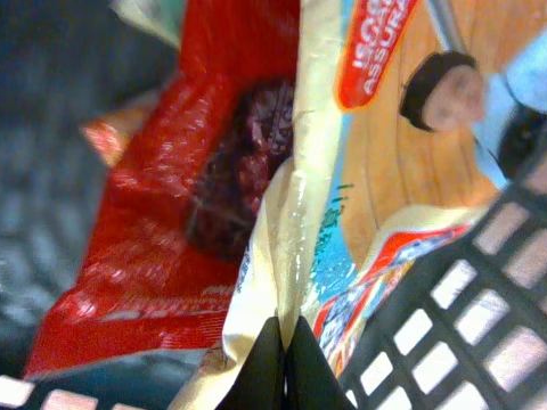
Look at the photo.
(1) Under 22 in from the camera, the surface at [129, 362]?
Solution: yes
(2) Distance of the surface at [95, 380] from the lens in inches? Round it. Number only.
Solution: 9
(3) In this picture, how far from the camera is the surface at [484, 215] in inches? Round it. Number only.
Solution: 7
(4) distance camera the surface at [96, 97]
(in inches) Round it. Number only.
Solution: 6
